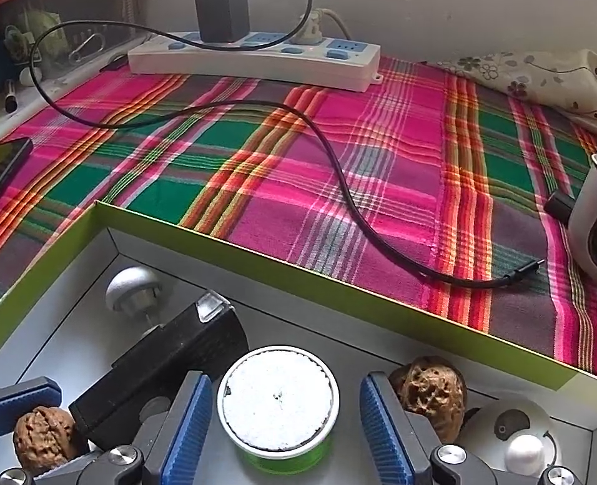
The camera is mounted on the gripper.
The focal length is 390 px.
What's the z-distance of the spot at pixel x=139, y=484 from the camera, in cm?

about 6.6 cm

i need the depth for the green tub at x=279, y=409
Give it in cm.

about 9.6 cm

How much distance separates the camera from the tray at x=335, y=297, in cm?

about 12.7 cm

